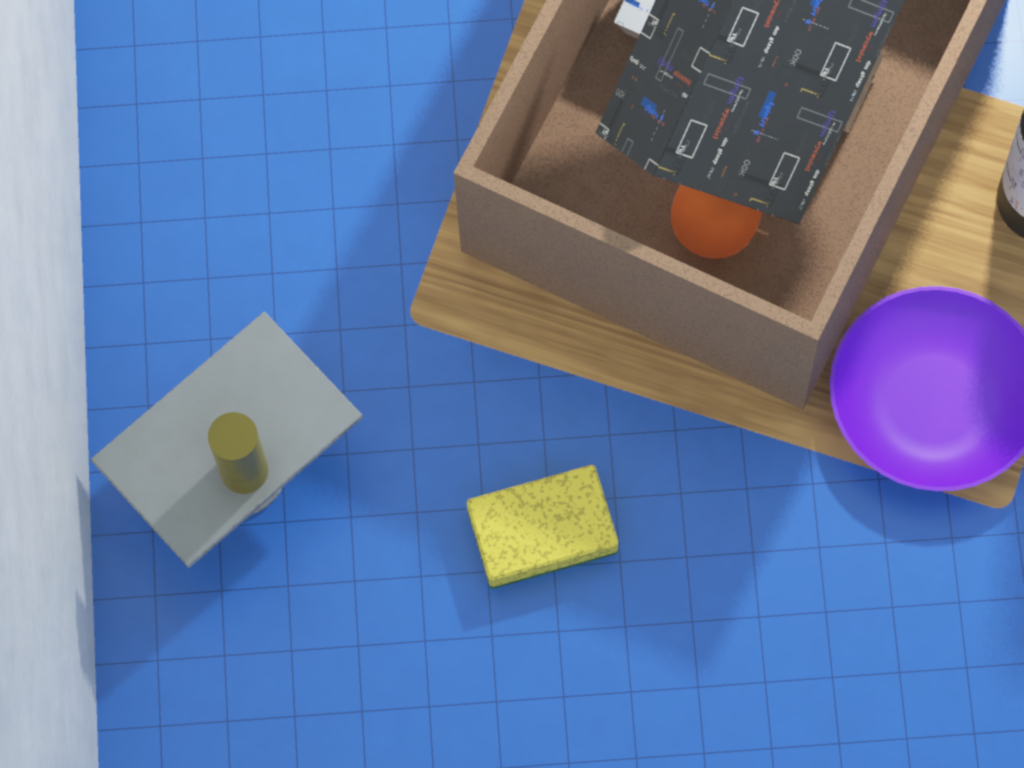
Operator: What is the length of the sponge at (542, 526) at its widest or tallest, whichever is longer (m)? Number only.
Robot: 0.10
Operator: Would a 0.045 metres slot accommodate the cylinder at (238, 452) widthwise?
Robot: yep
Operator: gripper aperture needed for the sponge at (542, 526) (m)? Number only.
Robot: 0.07
